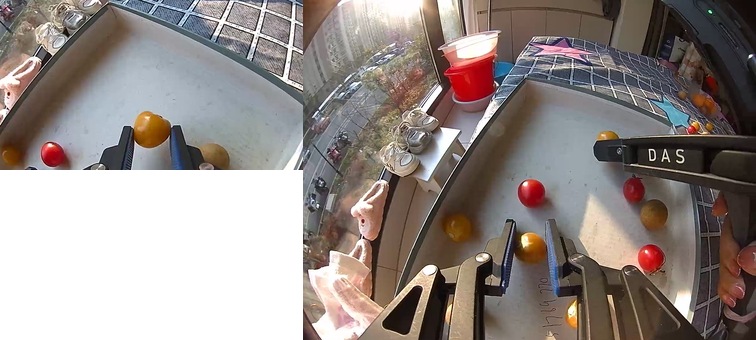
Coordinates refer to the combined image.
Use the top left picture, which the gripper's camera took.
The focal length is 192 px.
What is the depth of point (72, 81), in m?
0.180
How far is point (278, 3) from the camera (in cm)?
18.3
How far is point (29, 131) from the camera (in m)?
0.162
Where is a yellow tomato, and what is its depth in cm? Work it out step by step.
Pixel: (151, 129)
Edges: (134, 123), (167, 138)
Apparent span = √((167 - 134)² + (138 - 123)²) = 36 px
True span ≈ 2.3 cm
Depth = focal length × true span / apparent span = 192 × 2.3 / 36 = 12.3 cm
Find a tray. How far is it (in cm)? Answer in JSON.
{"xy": [186, 71], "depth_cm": 16.3}
